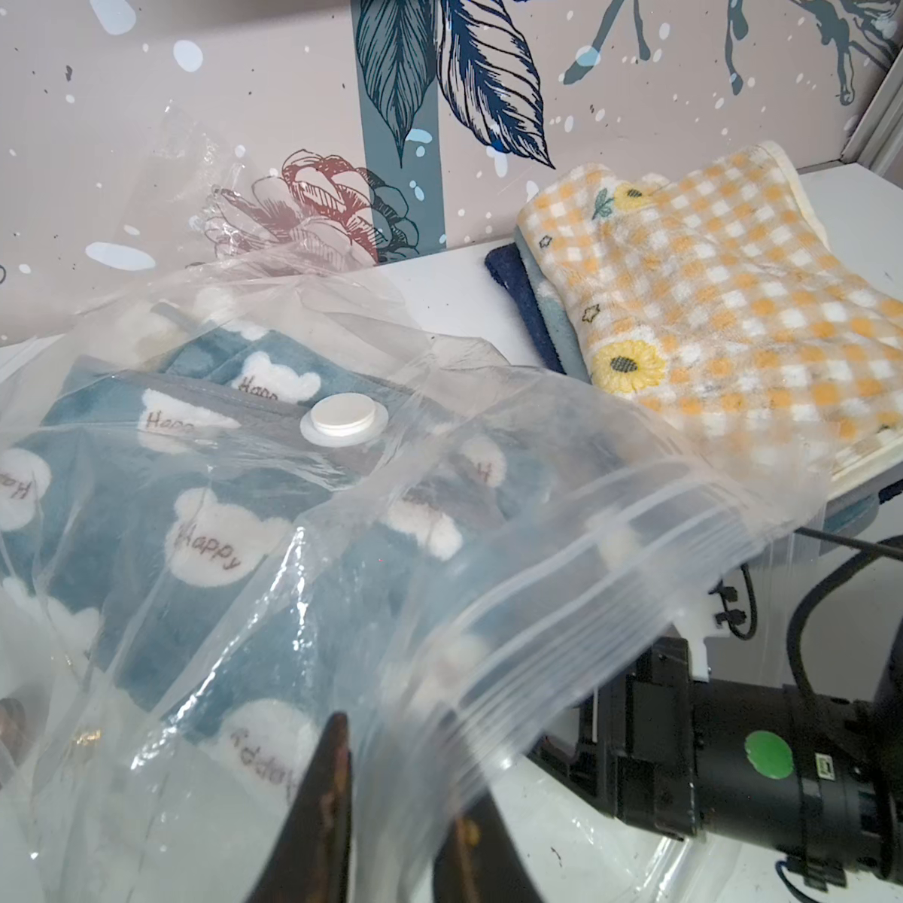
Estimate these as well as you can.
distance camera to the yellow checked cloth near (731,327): 0.358 m
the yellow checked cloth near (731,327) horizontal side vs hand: right
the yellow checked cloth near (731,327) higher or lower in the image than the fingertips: higher
